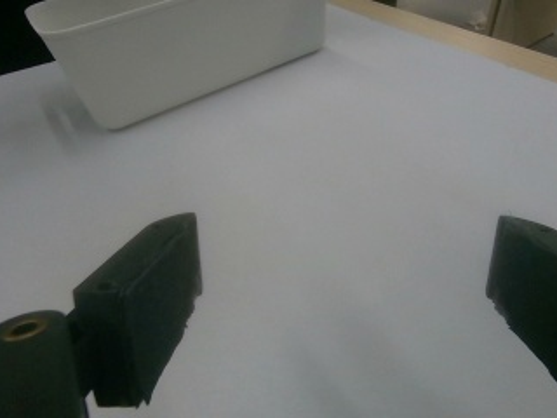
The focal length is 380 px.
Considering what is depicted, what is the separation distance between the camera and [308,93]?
0.371m

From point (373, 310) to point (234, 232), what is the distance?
4.12 inches

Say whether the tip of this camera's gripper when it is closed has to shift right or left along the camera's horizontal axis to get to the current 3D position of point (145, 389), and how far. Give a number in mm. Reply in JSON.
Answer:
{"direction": "left", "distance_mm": 42}

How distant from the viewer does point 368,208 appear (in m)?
0.255

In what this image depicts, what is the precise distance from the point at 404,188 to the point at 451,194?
0.032 metres

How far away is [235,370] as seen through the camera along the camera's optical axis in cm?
19.2

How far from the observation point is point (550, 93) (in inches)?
12.83

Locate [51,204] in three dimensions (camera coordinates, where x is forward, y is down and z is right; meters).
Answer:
(0.299, -0.003, -0.170)

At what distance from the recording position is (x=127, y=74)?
0.332 meters

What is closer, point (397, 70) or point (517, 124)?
point (517, 124)

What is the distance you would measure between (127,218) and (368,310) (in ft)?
0.587

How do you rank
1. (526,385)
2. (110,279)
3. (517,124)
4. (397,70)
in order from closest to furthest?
1. (110,279)
2. (526,385)
3. (517,124)
4. (397,70)

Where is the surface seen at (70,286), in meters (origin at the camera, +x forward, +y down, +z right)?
(0.242, 0.048, -0.127)

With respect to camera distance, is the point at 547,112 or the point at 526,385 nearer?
the point at 526,385

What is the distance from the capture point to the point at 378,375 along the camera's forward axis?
0.588 ft

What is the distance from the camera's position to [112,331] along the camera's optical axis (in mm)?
66

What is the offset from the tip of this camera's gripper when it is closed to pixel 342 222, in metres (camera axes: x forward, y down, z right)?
(0.139, 0.002, 0.025)

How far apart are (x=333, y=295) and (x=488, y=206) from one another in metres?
0.124

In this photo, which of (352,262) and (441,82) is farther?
(441,82)

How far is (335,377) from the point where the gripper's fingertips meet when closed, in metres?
0.103

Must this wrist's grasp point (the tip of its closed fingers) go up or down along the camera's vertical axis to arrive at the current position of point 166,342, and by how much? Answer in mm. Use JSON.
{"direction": "down", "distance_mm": 20}

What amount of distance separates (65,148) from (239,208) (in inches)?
7.30

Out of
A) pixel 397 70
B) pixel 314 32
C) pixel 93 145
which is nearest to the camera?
pixel 93 145

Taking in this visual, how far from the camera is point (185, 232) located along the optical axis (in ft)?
0.288

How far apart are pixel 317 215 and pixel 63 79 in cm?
36.3

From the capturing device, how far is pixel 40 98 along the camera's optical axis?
42.2cm

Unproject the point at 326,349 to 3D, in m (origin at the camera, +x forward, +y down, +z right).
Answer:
(0.192, 0.072, 0.025)
